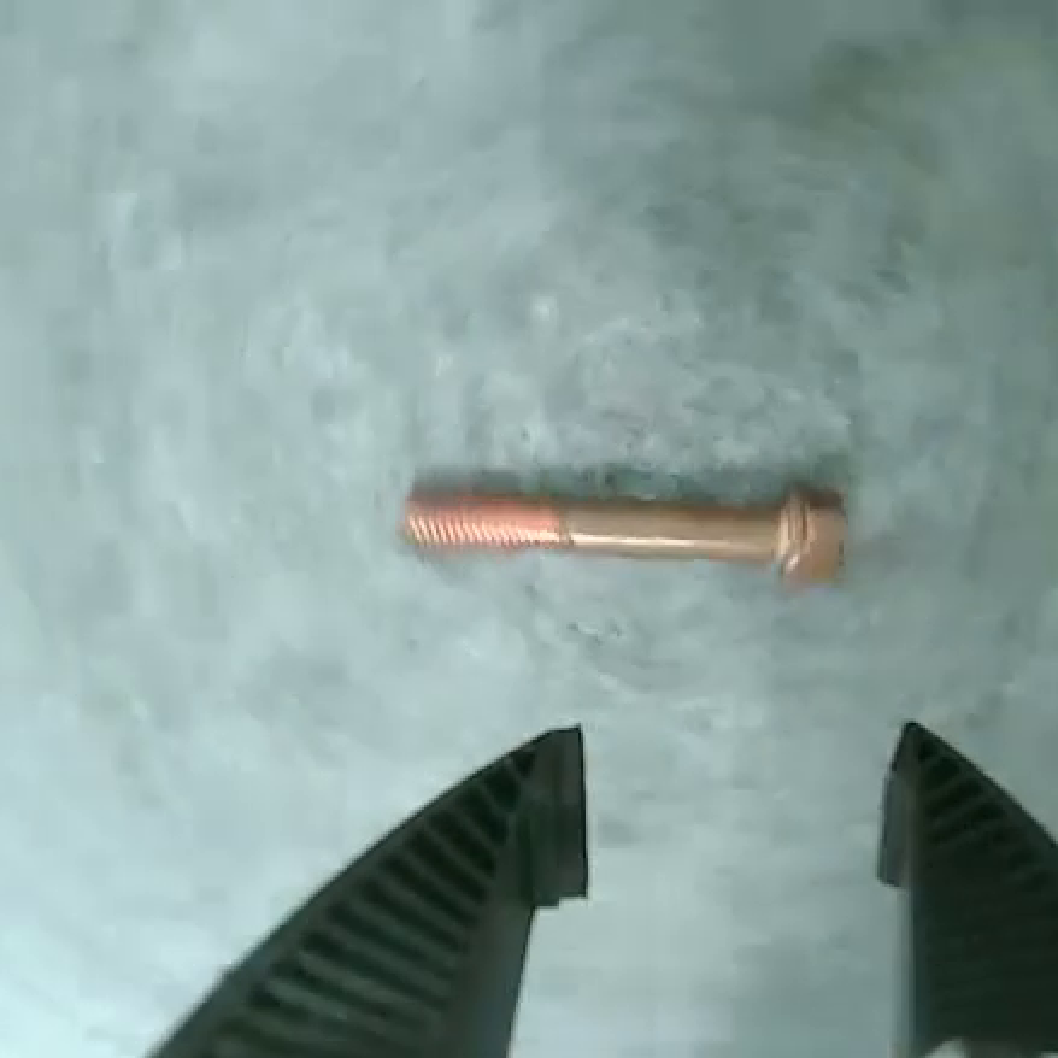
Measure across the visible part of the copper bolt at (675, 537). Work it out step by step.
Physical span ≈ 7.8 cm
Edges: (406, 537), (844, 537)
Span in the image = 844 − 406 = 438 px
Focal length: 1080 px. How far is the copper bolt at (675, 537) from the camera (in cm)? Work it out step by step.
Distance = focal length × physical span ÷ span in the image = 1080 × 7.8 ÷ 438 = 19.2 cm
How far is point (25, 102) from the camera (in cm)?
16.3
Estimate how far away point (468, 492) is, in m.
0.19
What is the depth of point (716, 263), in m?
0.17
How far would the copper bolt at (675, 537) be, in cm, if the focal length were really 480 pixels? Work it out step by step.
Distance = focal length × physical span ÷ span in the image = 480 × 7.8 ÷ 438 = 8.5 cm
